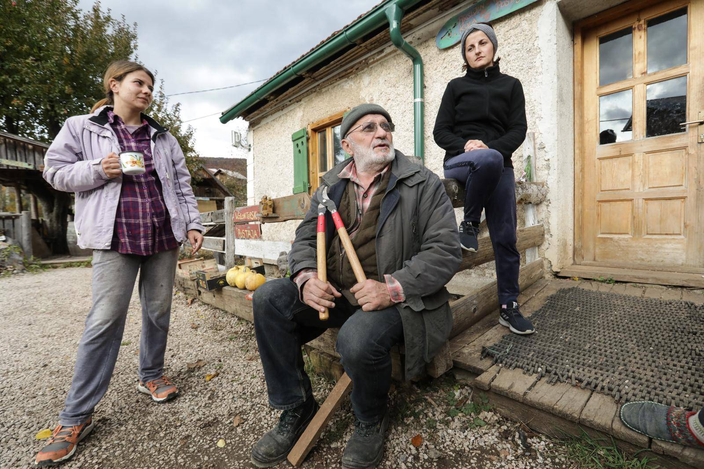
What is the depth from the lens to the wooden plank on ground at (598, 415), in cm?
141.0
